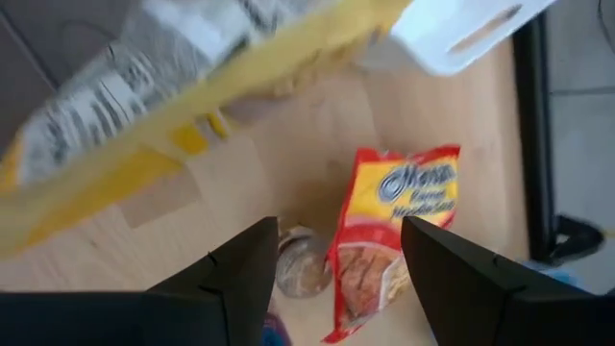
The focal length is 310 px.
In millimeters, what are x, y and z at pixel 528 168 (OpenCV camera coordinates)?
(228, -7, 319)

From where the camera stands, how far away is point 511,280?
2.43 inches

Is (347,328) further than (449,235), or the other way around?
(347,328)

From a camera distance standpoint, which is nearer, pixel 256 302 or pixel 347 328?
pixel 256 302

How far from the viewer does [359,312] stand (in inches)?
7.91

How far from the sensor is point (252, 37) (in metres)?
0.081

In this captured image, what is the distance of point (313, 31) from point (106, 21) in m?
0.147

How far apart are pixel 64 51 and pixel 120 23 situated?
3.3 cm

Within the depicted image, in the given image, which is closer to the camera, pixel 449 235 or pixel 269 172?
pixel 449 235

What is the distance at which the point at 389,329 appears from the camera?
31.9cm

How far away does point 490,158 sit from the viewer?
314mm

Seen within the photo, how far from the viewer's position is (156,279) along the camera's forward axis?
217mm

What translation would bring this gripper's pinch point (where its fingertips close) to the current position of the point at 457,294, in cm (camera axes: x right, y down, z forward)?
(2.5, 1.0, -3.6)

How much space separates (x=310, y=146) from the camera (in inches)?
9.39

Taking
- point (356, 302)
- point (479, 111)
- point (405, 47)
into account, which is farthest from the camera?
point (479, 111)

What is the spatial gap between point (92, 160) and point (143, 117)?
1.6 cm

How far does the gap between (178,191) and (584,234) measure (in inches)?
16.26

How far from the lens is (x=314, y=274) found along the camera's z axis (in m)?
0.236

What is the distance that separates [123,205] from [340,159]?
0.157m

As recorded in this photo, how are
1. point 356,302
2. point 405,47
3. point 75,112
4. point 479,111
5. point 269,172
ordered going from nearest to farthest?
point 75,112 < point 405,47 < point 356,302 < point 269,172 < point 479,111

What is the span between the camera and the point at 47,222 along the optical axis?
0.080 m

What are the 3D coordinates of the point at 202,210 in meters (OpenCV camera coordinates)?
(-0.075, 0.025, 0.218)

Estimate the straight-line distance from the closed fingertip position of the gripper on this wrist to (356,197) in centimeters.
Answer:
8.7

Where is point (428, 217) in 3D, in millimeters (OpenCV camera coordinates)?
(87, 31, 226)

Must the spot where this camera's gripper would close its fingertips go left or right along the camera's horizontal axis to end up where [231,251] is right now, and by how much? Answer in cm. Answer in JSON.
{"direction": "left", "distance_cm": 3.0}

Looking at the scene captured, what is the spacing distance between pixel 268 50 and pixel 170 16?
0.028 m

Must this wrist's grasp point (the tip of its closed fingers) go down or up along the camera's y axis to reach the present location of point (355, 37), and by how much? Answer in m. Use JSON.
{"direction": "up", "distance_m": 0.061}
